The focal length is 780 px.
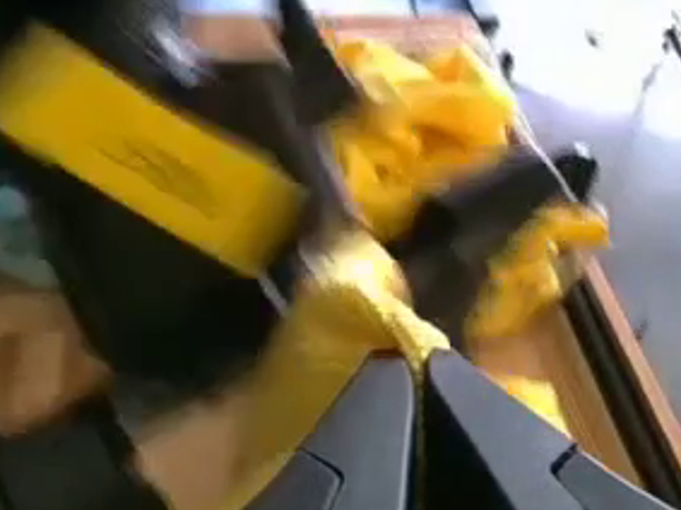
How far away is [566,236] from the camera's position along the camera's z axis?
47.5cm

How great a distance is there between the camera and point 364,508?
64mm

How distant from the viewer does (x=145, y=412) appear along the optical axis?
0.604ft

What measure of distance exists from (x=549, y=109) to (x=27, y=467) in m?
2.273

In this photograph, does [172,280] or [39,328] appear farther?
[39,328]

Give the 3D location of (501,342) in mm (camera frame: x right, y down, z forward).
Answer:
(117, 64, 564)

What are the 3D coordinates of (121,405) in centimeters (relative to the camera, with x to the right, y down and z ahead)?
(-5.0, 3.5, 18.0)

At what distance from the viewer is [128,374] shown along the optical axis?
0.179 m

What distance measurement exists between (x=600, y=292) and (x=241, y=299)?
1.528 feet

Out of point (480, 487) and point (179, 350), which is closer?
point (480, 487)

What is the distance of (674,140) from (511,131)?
1.889m

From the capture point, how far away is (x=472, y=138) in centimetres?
55.1

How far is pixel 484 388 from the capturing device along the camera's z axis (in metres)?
0.091

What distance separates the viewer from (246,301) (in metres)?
0.173

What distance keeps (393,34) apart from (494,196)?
0.693 m

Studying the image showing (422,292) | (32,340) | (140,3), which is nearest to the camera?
(140,3)

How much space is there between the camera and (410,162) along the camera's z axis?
0.548m

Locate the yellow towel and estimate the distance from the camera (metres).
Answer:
(379, 328), 0.104 metres
